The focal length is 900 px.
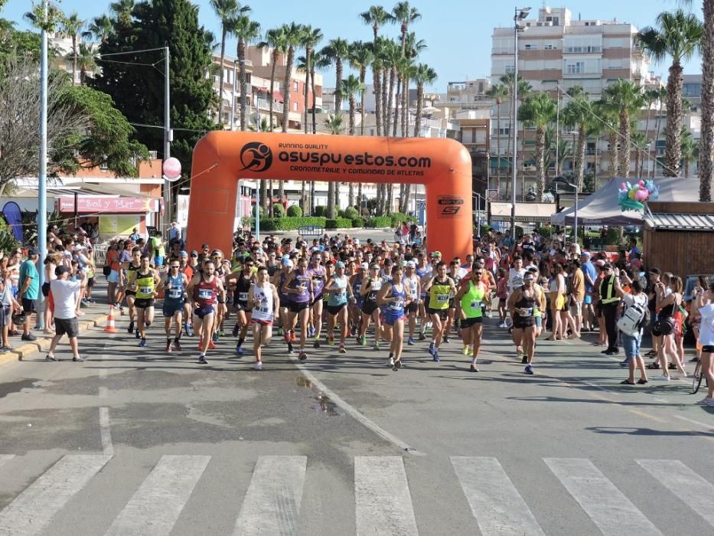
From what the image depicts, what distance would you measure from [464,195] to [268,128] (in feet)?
185

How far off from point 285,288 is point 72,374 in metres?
3.91

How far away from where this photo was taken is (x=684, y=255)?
842 inches

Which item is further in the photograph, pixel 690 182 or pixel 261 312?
pixel 690 182

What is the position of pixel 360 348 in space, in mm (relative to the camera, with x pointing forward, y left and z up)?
(16656, -71, -1492)

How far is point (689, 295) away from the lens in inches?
699

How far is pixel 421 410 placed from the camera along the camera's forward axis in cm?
1109

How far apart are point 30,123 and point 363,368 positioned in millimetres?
21095

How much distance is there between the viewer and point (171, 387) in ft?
40.7

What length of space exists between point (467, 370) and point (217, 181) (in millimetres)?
12117

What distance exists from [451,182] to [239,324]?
9901mm

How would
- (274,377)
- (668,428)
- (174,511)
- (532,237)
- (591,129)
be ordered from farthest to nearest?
(591,129) > (532,237) > (274,377) > (668,428) > (174,511)

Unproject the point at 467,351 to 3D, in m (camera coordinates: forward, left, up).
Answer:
(15.98, -1.95, -1.47)

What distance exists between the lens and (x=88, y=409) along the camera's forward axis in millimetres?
10914

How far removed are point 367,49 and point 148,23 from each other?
26024 millimetres

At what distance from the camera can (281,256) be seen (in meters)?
20.9

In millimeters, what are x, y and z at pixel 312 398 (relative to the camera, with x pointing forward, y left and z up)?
(11734, 578, -1699)

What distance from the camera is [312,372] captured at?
1385cm

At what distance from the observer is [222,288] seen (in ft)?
50.7

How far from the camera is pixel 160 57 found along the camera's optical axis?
5500cm

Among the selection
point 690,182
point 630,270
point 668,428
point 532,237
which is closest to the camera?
point 668,428

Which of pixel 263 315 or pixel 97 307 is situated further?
pixel 97 307
